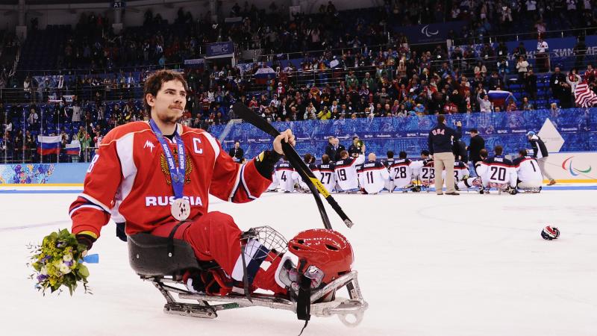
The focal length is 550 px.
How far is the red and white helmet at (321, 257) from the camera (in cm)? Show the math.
Endpoints: (302, 231), (333, 280)
True size: about 21.2 cm
Size in pixels = sqrt((333 - 302)^2 + (280 - 231)^2) = 58 px
Depth = focal length * true size / size in pixels = 550 * 21.2 / 58 = 201.0 cm
